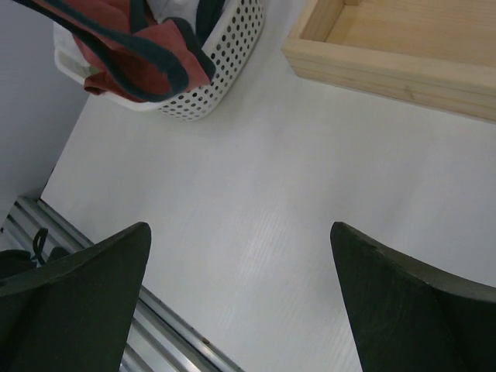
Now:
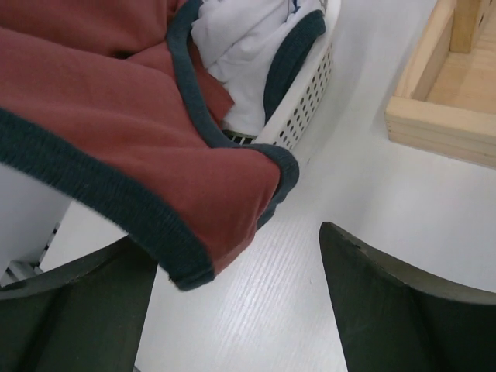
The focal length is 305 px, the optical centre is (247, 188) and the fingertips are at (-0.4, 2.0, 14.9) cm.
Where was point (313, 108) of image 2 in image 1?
[244, 54]
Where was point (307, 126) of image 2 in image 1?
[240, 70]
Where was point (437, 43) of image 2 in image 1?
out of view
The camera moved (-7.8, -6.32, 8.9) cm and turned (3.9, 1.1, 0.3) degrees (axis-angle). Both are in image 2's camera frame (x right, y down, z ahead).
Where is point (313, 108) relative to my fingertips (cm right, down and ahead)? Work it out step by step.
In image 1: (244, 54)
Lens distortion: small
Corrected for the turn = (244, 54) rotated by (-3.9, -1.1, -0.3) degrees = (238, 78)
Shift in x = 238 - 313 = -75 px
Pixels from centre = 238 - 247 = -9 px
Depth = (focal length × move right - pixels from centre × move ahead) / shift = (305 × (-7.8) - (-9) × 8.9) / (-75) = (-2379 - (-80.1)) / (-75) = -2298.9 / (-75) = 30.7 cm
Right of the camera = (x - centre x) × depth / focal length = (313 - 247) × 30.7 / 305 = 6.6 cm
Down from the camera = (y - centre y) × depth / focal length = (108 - 188) × 30.7 / 305 = -8.1 cm
Offset = (right, down, depth) - fingertips = (6.6, -8.1, 30.7) - (-0.4, 2.0, 14.9) = (7.0, -10.1, 15.8) cm
Between the fingers? no
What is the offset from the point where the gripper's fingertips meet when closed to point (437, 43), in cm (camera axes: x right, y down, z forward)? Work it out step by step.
In image 1: out of view, so can't triangulate
Depth ≈ 23.3 cm
Right of the camera ≈ 14.7 cm
Down from the camera ≈ -11.2 cm
Offset = (right, down, depth) - fingertips = (14.7, -11.2, 23.3) - (-0.4, 2.0, 14.9) = (15.1, -13.2, 8.4) cm
Between the fingers? no
